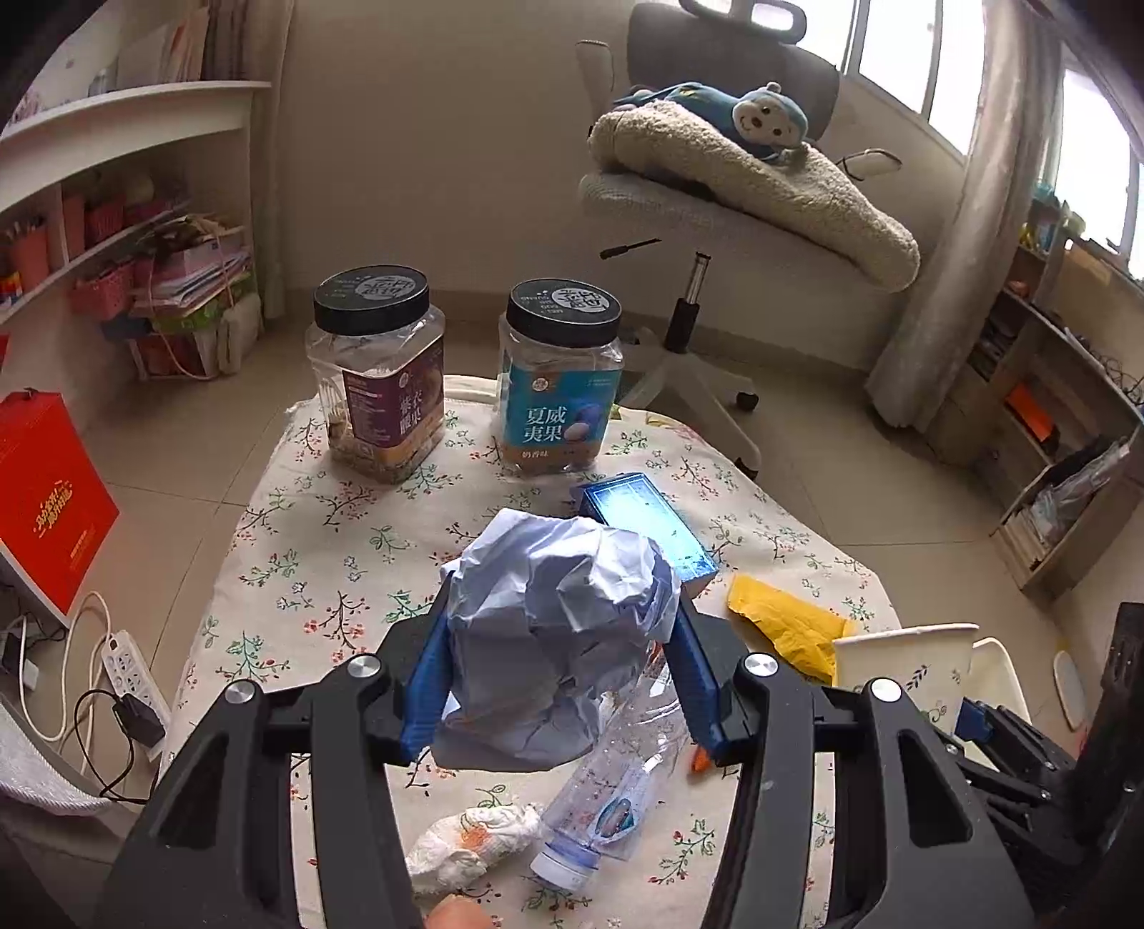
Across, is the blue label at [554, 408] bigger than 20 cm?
no
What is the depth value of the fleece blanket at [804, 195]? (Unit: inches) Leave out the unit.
17.9
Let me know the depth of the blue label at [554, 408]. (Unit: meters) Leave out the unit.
0.356
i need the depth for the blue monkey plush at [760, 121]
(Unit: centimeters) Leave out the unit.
43.8
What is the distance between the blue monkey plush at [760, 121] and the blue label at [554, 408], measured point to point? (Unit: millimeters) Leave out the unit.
553
